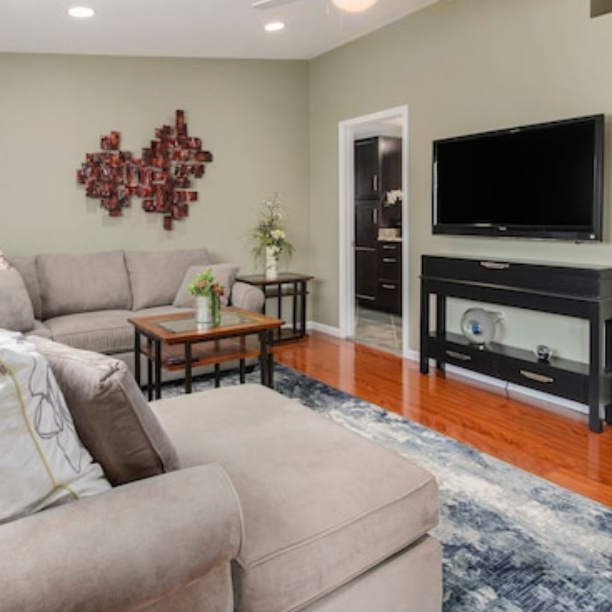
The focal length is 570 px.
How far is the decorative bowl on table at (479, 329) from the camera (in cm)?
381.6
